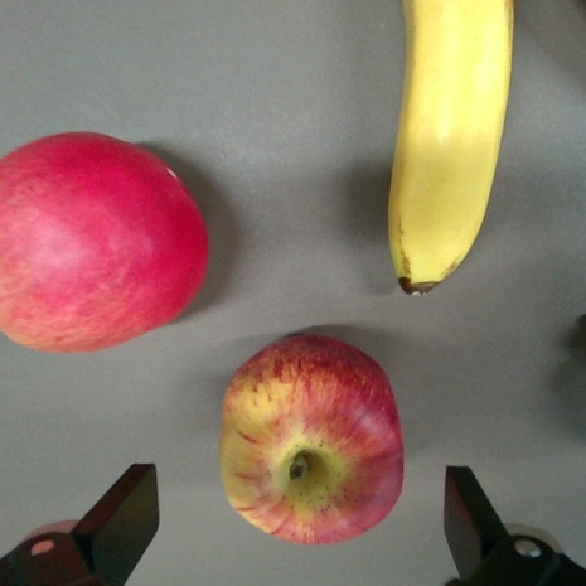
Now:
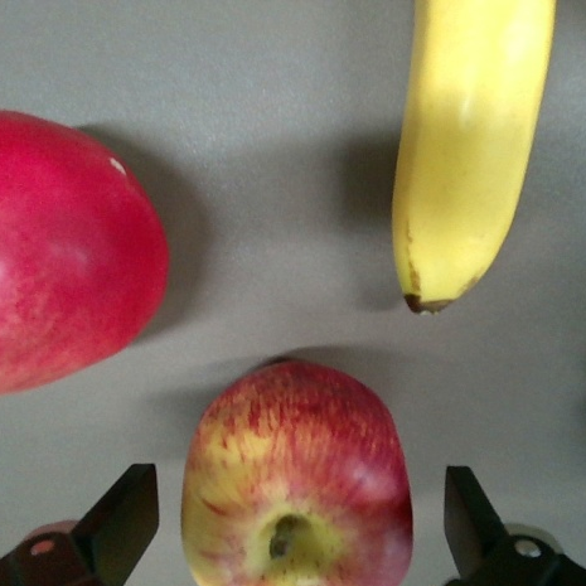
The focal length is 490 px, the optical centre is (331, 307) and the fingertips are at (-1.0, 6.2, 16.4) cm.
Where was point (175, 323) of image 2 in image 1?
[211, 304]
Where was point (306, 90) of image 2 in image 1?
[320, 114]
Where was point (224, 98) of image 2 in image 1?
[253, 121]
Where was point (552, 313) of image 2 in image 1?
[524, 297]
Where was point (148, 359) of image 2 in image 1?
[187, 334]
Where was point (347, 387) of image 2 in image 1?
[351, 352]
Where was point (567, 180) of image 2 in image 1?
[534, 186]
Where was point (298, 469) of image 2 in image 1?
[312, 407]
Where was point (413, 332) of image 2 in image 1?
[407, 312]
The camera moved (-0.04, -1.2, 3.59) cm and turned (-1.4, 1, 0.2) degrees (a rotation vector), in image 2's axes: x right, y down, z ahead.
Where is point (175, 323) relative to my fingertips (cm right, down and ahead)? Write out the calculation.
Match in image 1: (211, 304)
Lens distortion: small
Without the rotation = (211, 304) rotated by (1.4, -1, -0.2) degrees = (202, 292)
Shift in y = 292 − 323 = -31 px
Pixels from centre = 292 − 307 = -15 px
Depth = (focal length × move down − pixels from centre × move ahead) / shift = (490 × (-1.2) − (-15) × 3.59) / (-31) = (-588 − (-53.85)) / (-31) = -534.15 / (-31) = 17.2 cm
Right of the camera = (x − centre x) × depth / focal length = (175 − 331) × 17.2 / 490 = -5.5 cm
Down from the camera = (y − centre y) × depth / focal length = (323 − 307) × 17.2 / 490 = 0.6 cm
Offset = (right, down, depth) − fingertips = (-5.5, 0.6, 17.2) − (-1.0, 6.2, 16.4) = (-4.5, -5.6, 0.8) cm
Between the fingers? no
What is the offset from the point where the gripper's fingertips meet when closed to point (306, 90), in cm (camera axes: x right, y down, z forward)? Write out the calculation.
Match in image 1: (320, 114)
Lens distortion: small
Without the rotation = (320, 114) rotated by (1.4, -1, -0.2) degrees = (311, 100)
Shift in y = 100 − 90 = 10 px
Pixels from centre = 100 − 307 = -207 px
Depth = (focal length × move down − pixels from centre × move ahead) / shift = (490 × (-1.2) − (-207) × 3.59) / 10 = (-588 − (-743.13)) / 10 = 155.13 / 10 = 15.5 cm
Right of the camera = (x − centre x) × depth / focal length = (306 − 331) × 15.5 / 490 = -0.8 cm
Down from the camera = (y − centre y) × depth / focal length = (90 − 307) × 15.5 / 490 = -6.9 cm
Offset = (right, down, depth) − fingertips = (-0.8, -6.9, 15.5) − (-1.0, 6.2, 16.4) = (0.2, -13.1, -0.9) cm
Between the fingers? no
